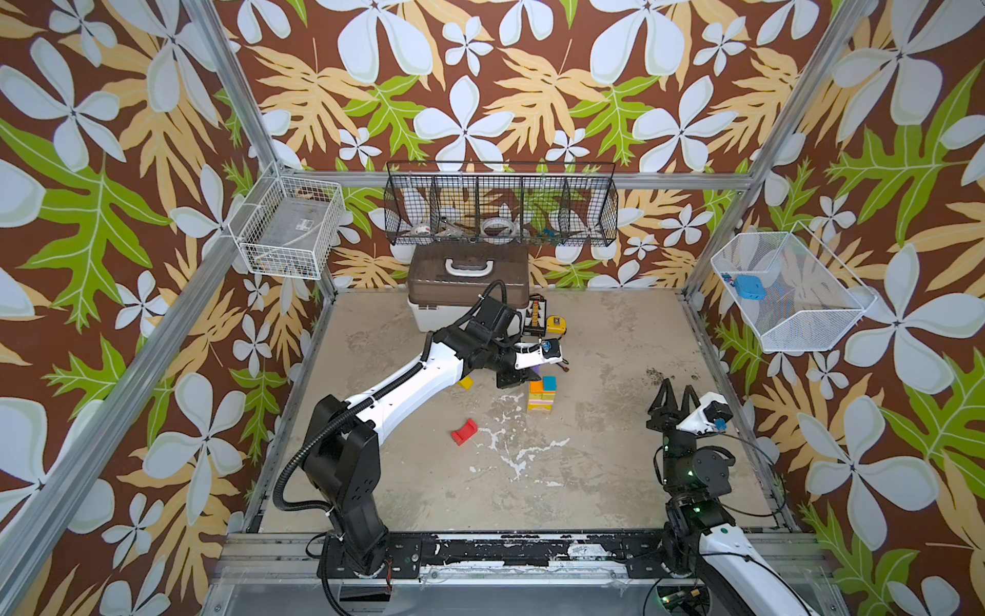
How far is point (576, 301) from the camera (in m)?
1.209
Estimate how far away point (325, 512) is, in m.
0.518
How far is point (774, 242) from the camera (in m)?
0.890
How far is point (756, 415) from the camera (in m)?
0.964
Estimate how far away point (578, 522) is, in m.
0.803
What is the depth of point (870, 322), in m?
0.661
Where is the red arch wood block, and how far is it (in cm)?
(460, 437), 89.8 cm
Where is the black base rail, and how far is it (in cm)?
(426, 553), 76.7 cm
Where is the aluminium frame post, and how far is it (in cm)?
(699, 272), 119.4 cm
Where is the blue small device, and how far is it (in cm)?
(748, 287), 87.4 cm
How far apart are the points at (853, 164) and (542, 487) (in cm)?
88.5
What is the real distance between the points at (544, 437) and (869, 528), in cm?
60.4
